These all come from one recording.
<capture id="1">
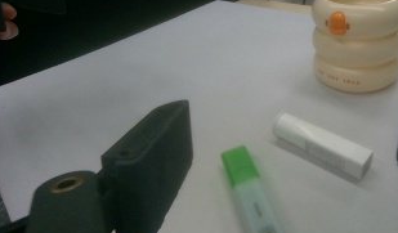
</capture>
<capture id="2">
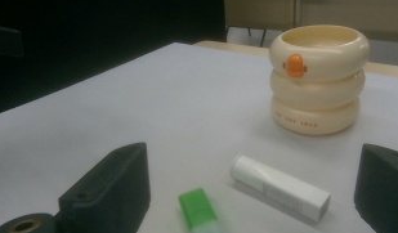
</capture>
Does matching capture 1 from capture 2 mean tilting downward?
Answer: yes
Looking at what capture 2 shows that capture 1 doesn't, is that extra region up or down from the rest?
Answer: up
